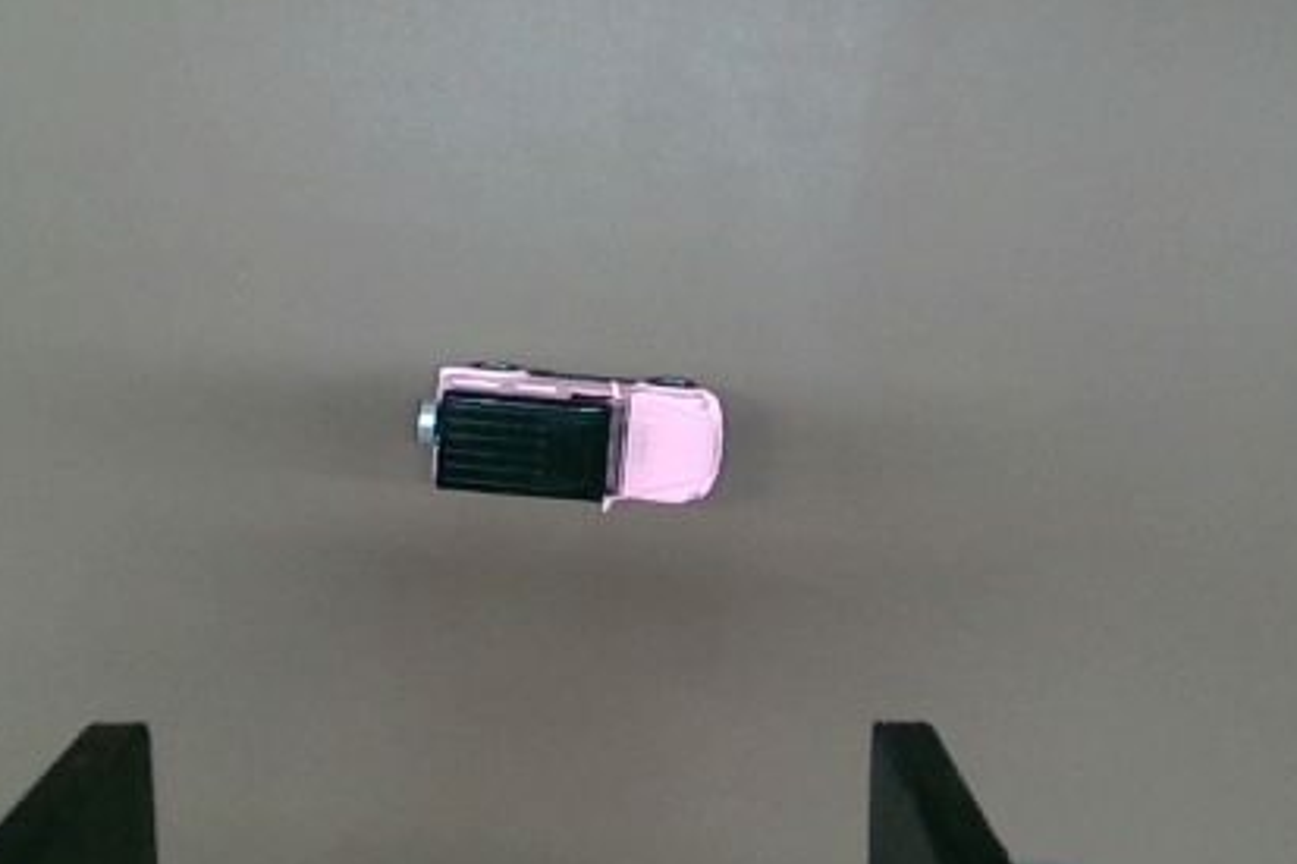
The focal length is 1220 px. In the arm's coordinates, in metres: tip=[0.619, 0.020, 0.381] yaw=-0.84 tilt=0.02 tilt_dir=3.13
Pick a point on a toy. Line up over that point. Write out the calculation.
Toy: pixel (535, 432)
Where the gripper would land: (582, 334)
Gap right in the image ≈ -0.019 m
Gap up in the image ≈ -0.033 m
Image right, in the arm's axes = (cos(yaw), sin(yaw)) = (cos(-0.84), sin(-0.84)) = (0.667, -0.745)
Image up, in the arm's axes = (-sin(yaw), cos(yaw)) = (0.745, 0.667)
Move = gap right * image right + gap up * image up = -0.019 * (0.667, -0.745) + (-0.033) * (0.745, 0.667) = (-0.037, -0.008) m
New position = tip + move = (0.619, 0.020) + (-0.037, -0.008) = (0.582, 0.012) m
Length of the move = sqrt((-0.037)^2 + (-0.008)^2) = 0.038 m
Lined up before moving (within 0.02 m)? 0.038 >= 0.02, so no
